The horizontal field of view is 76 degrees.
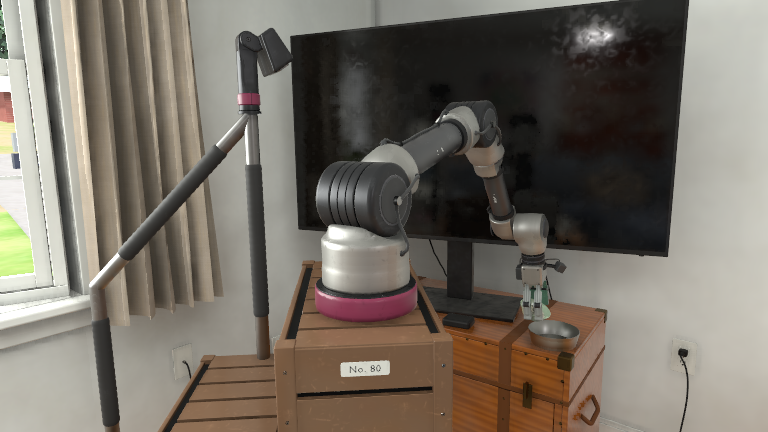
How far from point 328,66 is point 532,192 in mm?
831

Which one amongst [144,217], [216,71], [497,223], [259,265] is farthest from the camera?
[216,71]

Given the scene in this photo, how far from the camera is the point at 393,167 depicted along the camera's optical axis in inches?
31.63

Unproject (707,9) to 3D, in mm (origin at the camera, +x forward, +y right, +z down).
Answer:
(1494, 980, -625)

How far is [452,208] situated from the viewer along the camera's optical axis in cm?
165.2

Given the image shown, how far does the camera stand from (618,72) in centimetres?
139.6

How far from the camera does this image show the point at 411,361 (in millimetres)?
722

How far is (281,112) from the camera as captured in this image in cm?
196.7

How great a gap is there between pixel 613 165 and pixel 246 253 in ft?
4.332

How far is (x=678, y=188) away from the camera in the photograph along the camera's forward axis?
1.607 meters

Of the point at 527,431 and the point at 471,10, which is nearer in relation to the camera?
the point at 527,431

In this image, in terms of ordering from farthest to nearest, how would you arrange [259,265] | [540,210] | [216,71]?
[216,71] > [540,210] > [259,265]

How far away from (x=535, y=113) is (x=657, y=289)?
2.493 feet

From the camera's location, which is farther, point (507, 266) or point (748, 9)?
point (507, 266)

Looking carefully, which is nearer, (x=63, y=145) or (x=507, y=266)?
(x=63, y=145)

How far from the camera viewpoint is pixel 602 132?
143.6 cm

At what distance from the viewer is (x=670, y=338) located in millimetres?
1682

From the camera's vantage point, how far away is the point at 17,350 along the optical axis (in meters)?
1.366

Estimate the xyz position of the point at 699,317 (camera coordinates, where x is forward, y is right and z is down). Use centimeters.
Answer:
(161.7, 103.4, 33.3)

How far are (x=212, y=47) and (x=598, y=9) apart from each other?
1.246 meters

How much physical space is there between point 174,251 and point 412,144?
0.975 meters

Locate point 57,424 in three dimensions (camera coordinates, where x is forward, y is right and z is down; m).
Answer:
(1.460, -0.966, 0.617)

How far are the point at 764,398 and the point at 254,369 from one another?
1546mm
